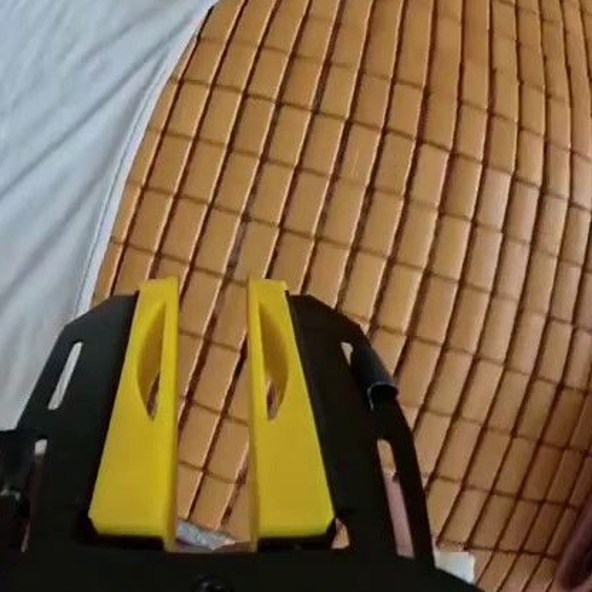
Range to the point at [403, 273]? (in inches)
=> Around 8.1 inches.
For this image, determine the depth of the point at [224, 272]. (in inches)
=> Somewhere near 8.1 inches.
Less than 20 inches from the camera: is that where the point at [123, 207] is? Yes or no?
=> Yes.
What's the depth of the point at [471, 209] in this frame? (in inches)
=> It's 8.1 inches away.
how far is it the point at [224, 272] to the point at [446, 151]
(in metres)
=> About 0.138 metres, straight-line.
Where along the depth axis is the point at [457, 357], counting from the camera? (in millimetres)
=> It's 204 millimetres away.
